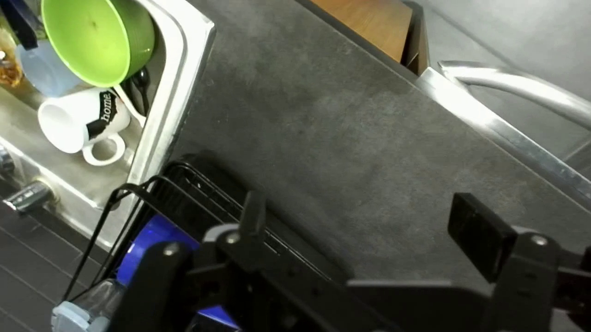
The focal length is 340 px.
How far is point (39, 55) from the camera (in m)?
0.56
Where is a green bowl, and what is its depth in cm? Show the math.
Location: (92, 41)
Endpoints: (51, 43), (155, 43)
Size in the image = 155 − 51 = 104 px
True size ≈ 15.2 cm
Distance = focal length × true size ÷ size in the image = 340 × 15.2 ÷ 104 = 49.7 cm
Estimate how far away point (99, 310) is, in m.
0.42
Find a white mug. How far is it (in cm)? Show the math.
Location: (78, 120)
Endpoints: (55, 97), (125, 147)
Size in the image = √((125 − 55)² + (147 − 97)²) = 86 px
True size ≈ 14.5 cm
Distance = focal length × true size ÷ size in the image = 340 × 14.5 ÷ 86 = 57.3 cm
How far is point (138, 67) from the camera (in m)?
0.50
